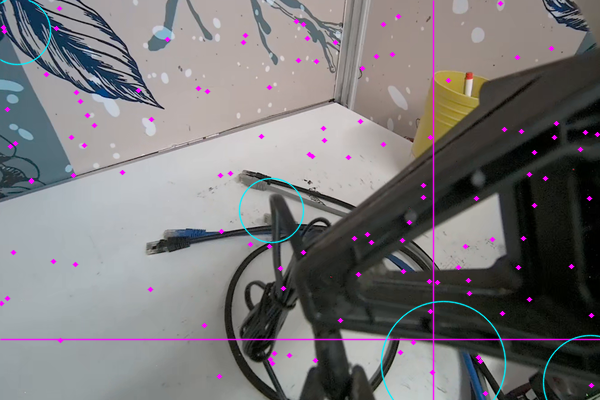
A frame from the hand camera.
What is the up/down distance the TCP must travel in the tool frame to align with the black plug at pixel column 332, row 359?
13 mm up

